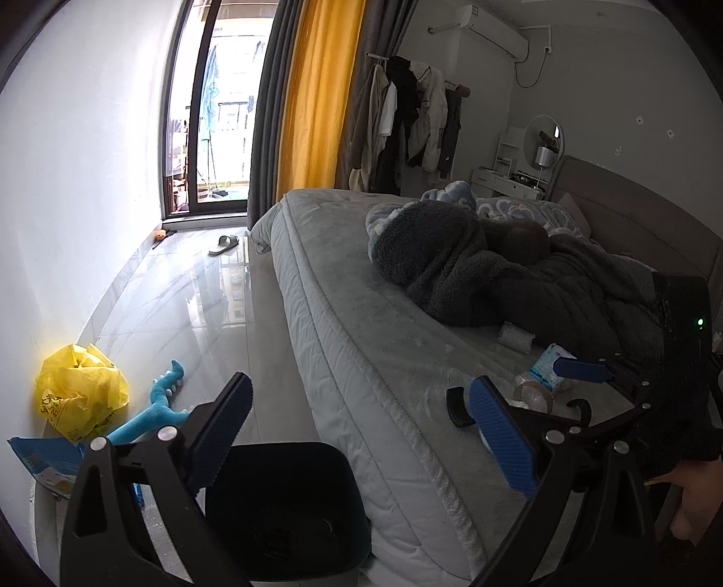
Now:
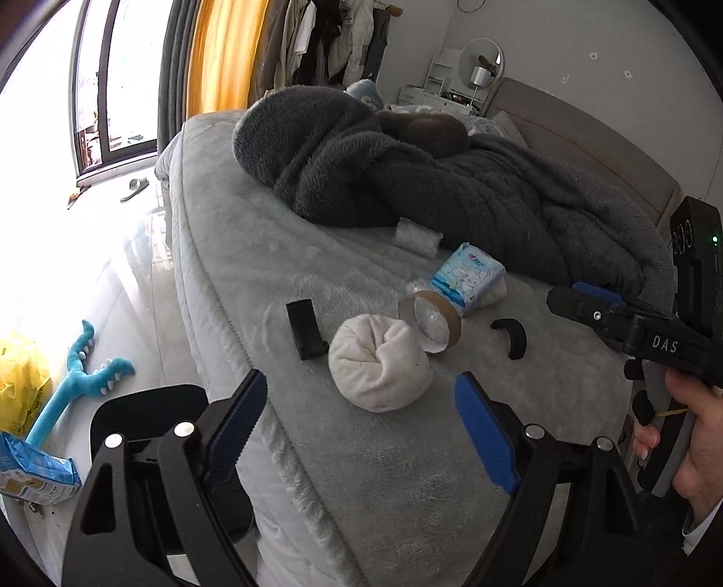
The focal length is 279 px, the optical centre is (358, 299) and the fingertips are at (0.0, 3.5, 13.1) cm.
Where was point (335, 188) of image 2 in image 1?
[464, 298]
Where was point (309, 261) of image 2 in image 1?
[448, 355]
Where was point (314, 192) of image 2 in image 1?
[448, 300]
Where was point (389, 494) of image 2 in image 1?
[512, 509]
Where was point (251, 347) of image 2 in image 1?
[417, 417]
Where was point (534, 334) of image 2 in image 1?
[597, 410]
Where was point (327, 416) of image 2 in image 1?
[475, 463]
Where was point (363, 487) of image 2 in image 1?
[496, 505]
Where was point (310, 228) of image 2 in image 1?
[440, 327]
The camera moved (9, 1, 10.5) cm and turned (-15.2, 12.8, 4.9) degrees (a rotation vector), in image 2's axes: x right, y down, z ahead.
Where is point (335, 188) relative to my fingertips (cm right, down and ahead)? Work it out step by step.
Match in image 1: (464, 298)
Lens distortion: too large to triangulate
Depth ≈ 30.3 cm
Right of the camera ≈ -2.7 cm
Down from the camera ≈ -12.8 cm
From the fingertips = (right, down, depth) − fingertips = (-2.7, -12.8, 30.3) − (0.0, 3.5, 13.1) = (-2.7, -16.3, 17.2) cm
If I closed now, would that point be between the fingertips? no
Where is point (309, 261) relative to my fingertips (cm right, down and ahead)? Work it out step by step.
Match in image 1: (448, 355)
Lens distortion: too large to triangulate
Depth ≈ 27.9 cm
Right of the camera = (x − centre x) × depth / focal length = (309 − 358) × 27.9 / 279 = -4.9 cm
Down from the camera = (y − centre y) × depth / focal length = (261 − 299) × 27.9 / 279 = -3.8 cm
From the fingertips = (right, down, depth) − fingertips = (-4.9, -3.8, 27.9) − (0.0, 3.5, 13.1) = (-4.9, -7.3, 14.8) cm
If I closed now, would that point be between the fingertips? no
